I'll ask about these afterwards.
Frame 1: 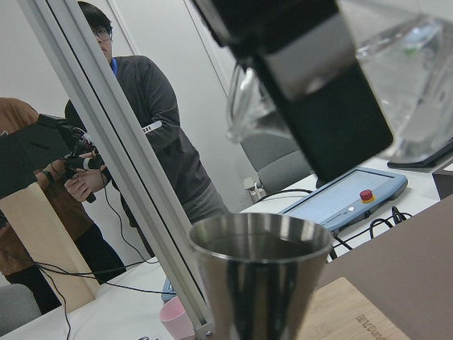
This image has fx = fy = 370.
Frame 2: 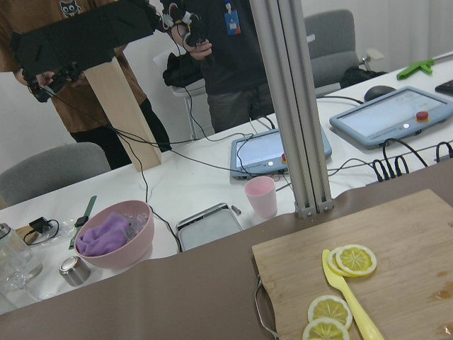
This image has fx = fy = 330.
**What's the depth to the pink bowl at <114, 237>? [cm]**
75.6 cm

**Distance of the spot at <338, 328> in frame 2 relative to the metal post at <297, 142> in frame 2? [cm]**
27.4 cm

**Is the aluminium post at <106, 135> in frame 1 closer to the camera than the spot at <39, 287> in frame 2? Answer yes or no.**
yes

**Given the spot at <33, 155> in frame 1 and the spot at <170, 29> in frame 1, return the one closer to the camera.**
the spot at <33, 155> in frame 1

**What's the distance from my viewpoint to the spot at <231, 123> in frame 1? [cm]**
21.4 cm

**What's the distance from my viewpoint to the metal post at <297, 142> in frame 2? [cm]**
53.3 cm

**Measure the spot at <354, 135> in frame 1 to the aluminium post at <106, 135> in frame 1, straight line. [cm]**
39.5 cm

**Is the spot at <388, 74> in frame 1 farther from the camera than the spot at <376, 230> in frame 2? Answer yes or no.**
no

